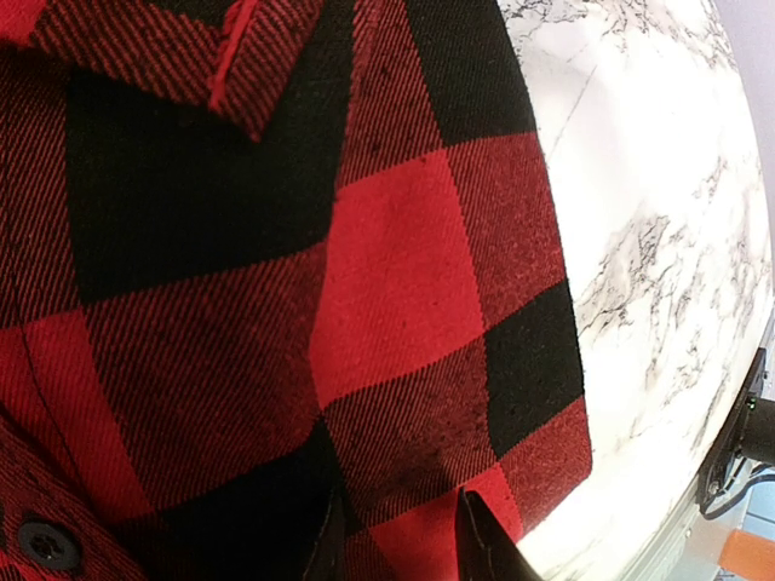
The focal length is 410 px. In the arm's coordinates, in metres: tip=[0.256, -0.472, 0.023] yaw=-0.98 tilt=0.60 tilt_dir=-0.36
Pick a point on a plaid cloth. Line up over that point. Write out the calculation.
Plaid cloth: pixel (283, 285)
Spot straight below the gripper: (399, 511)
Error right in the image ≈ -0.028 m
Error up in the image ≈ 0.059 m
Image right, in the arm's axes = (cos(yaw), sin(yaw)) = (cos(-0.98), sin(-0.98)) = (0.557, -0.830)
Image up, in the arm's axes = (-sin(yaw), cos(yaw)) = (0.830, 0.557)
Move = error right × image right + error up × image up = -0.028 × (0.557, -0.830) + 0.059 × (0.830, 0.557) = (0.033, 0.056) m
Goal = tip + move = (0.256, -0.472) + (0.033, 0.056) = (0.289, -0.416) m
Distance to move = √(0.033² + 0.056²) = 0.065 m
Lined up to begin with (within 0.02 m)? 0.065 ≥ 0.02, so no
